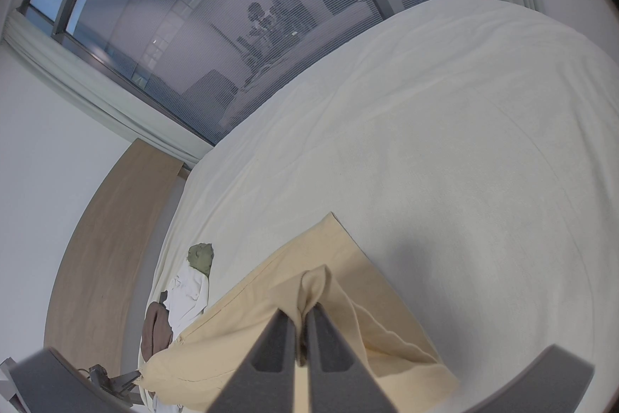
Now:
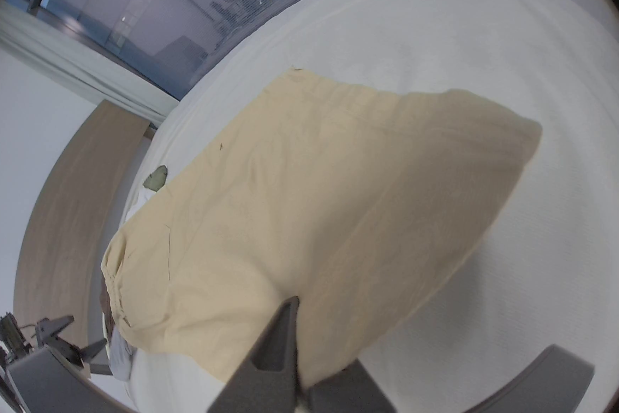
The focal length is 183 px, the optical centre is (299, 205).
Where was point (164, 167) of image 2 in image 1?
[210, 247]
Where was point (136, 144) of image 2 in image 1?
[170, 186]
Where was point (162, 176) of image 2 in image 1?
[208, 258]
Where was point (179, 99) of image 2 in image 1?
[212, 143]
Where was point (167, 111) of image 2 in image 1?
[201, 154]
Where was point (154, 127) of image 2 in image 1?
[188, 168]
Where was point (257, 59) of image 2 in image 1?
[301, 152]
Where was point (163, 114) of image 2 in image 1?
[196, 157]
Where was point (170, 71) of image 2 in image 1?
[202, 114]
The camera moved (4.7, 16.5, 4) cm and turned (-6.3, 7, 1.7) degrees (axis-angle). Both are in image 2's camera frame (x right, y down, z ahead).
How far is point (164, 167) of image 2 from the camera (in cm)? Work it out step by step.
Match in image 1: (210, 247)
Lens distortion: too large to triangulate
Depth ≈ 39.2 cm
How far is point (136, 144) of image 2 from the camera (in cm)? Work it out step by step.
Match in image 1: (170, 186)
Lens distortion: too large to triangulate
Depth ≈ 84.7 cm
